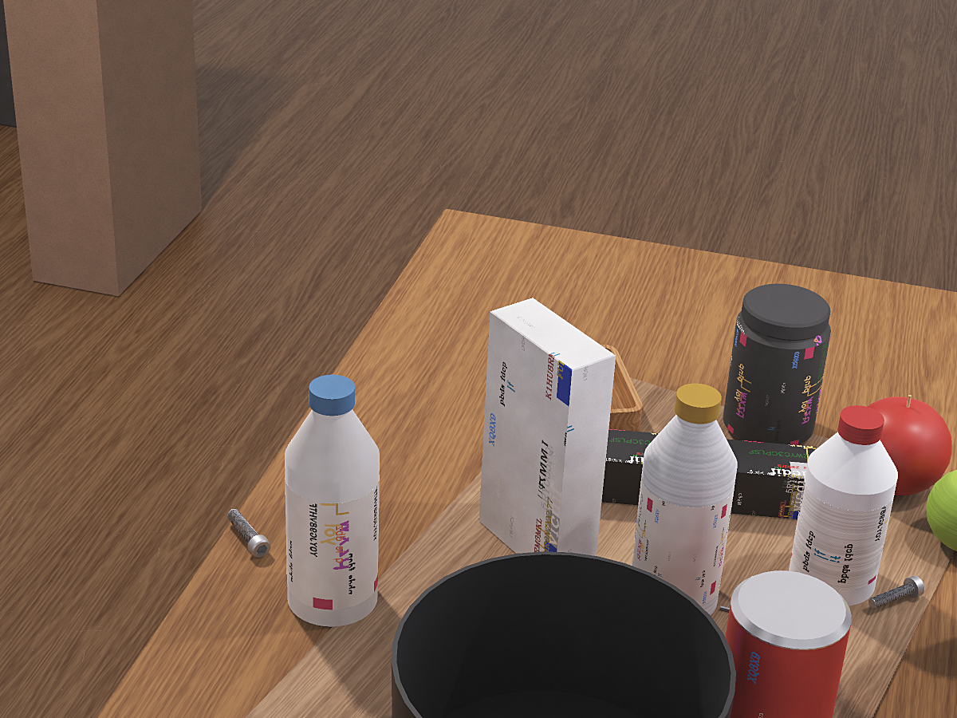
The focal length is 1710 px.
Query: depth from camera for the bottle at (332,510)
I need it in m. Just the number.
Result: 1.13
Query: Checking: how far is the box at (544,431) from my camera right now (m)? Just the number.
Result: 1.19
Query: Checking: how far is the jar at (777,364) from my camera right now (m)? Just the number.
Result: 1.35
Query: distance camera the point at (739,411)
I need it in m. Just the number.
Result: 1.39
